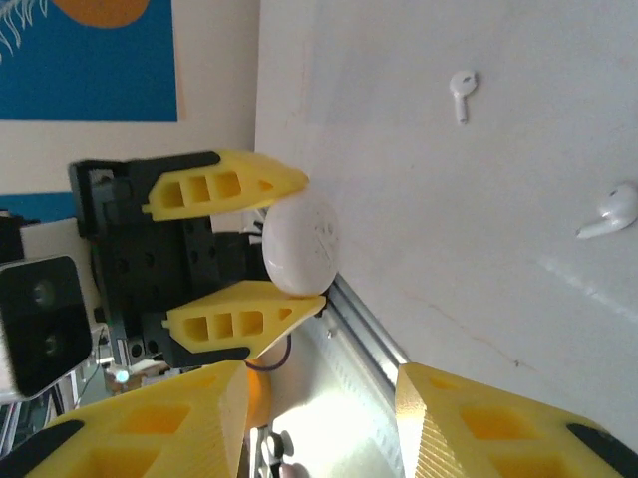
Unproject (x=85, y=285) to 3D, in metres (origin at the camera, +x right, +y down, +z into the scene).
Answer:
(-0.104, 0.021, 0.174)

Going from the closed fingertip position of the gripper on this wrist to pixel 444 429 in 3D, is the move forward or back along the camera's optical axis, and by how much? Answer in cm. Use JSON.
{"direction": "back", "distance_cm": 3.2}

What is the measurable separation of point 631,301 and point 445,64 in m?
0.185

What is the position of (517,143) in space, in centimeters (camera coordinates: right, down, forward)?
(11.7, -5.6, 22.7)

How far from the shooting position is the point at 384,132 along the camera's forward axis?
1.137 ft

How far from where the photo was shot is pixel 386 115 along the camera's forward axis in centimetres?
34.2

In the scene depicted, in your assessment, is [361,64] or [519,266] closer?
[519,266]

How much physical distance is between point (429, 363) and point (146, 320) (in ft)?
0.777

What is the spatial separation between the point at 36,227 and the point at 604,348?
268 mm

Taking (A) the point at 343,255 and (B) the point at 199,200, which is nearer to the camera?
(B) the point at 199,200

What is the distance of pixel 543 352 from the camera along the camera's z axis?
0.741 ft

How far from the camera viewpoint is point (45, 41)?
1.902 ft

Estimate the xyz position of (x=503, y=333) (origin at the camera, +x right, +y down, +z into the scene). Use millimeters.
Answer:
(120, 61, 250)

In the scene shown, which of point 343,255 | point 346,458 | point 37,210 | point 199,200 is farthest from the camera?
point 37,210

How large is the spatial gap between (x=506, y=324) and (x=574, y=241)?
0.070 meters

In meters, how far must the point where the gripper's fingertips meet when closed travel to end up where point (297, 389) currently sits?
0.588

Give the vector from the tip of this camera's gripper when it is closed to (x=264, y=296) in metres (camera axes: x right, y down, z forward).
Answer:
(-0.024, -0.009, 0.074)

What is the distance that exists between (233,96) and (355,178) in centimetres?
42.8

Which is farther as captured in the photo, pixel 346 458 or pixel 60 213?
pixel 60 213

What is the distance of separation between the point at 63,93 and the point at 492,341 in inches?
27.58

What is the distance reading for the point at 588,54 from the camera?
18.7 cm

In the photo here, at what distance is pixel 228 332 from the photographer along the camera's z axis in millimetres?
165

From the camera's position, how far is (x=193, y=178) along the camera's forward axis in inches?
6.32

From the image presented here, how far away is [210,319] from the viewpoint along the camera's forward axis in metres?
0.164

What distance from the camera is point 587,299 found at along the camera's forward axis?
0.199 meters

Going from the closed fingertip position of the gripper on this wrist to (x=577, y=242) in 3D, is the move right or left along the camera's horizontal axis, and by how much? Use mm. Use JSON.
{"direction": "right", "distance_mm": 134}

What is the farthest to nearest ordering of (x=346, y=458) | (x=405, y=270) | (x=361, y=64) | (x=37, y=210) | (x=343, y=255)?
1. (x=37, y=210)
2. (x=346, y=458)
3. (x=343, y=255)
4. (x=361, y=64)
5. (x=405, y=270)
